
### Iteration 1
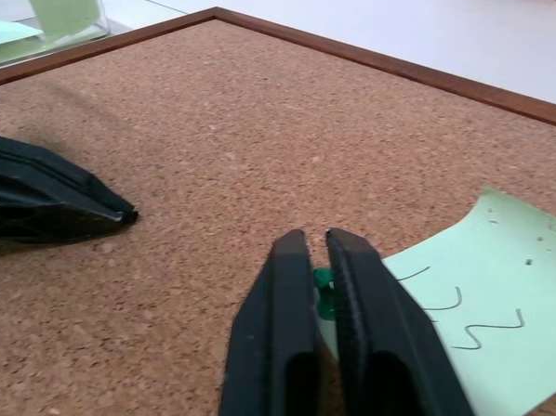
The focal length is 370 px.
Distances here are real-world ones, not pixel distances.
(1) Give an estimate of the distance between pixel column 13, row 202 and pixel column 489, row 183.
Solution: 16.0 cm
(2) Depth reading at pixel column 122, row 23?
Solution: 32.3 cm

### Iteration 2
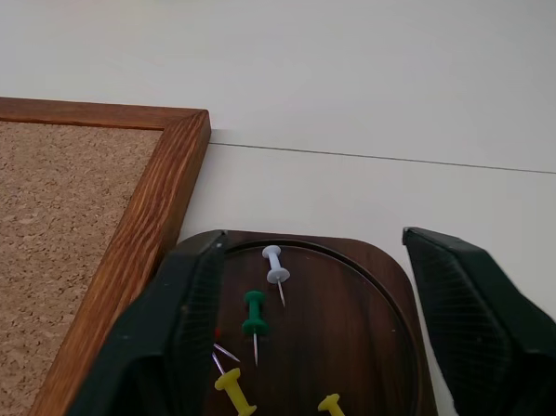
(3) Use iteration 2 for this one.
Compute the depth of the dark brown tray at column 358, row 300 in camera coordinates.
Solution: 12.9 cm
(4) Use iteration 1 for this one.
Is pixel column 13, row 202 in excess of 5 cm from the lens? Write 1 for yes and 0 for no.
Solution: 1
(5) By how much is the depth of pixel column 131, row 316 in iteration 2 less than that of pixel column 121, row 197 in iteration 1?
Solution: 6.0 cm
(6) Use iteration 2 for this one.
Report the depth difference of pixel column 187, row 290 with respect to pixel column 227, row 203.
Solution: -10.1 cm
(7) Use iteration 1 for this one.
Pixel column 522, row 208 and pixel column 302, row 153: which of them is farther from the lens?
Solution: pixel column 302, row 153
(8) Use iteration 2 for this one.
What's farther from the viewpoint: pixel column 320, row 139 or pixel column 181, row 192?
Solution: pixel column 320, row 139
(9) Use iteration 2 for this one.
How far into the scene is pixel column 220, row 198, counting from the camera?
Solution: 17.0 cm
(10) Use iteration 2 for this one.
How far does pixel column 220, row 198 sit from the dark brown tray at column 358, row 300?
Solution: 7.8 cm
